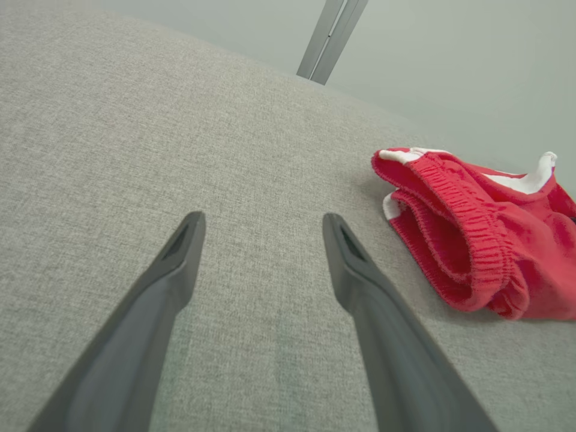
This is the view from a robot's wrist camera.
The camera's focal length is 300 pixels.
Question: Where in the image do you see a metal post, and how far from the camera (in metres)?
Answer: column 330, row 36, 0.609 metres

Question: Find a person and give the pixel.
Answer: no person visible

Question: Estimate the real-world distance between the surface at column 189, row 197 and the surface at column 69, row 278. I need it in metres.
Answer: 0.073 metres

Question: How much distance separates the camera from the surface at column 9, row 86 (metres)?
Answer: 0.169 metres

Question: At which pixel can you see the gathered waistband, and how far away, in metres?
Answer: column 465, row 234, 0.168 metres

